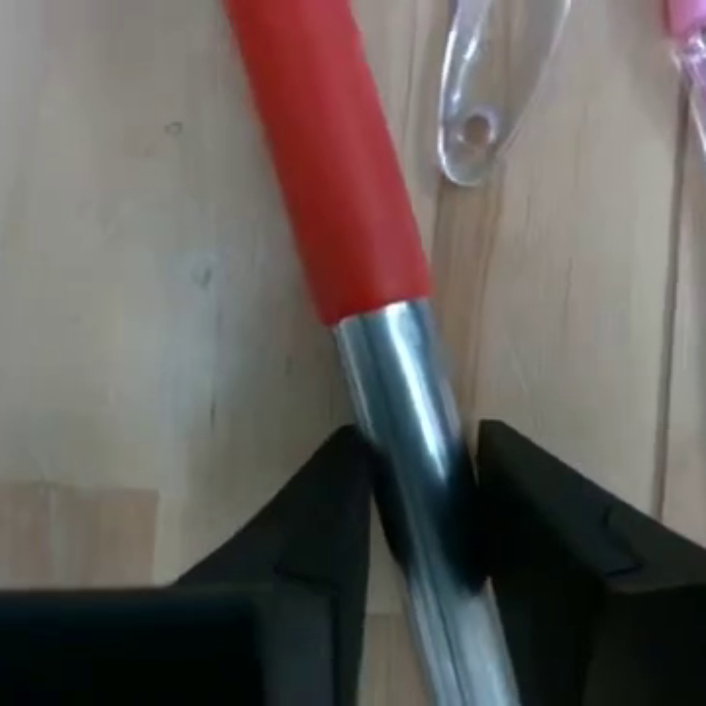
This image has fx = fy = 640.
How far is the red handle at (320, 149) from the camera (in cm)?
9.4
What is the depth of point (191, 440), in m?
0.10
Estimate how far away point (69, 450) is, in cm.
9.9
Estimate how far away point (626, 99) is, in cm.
10.6
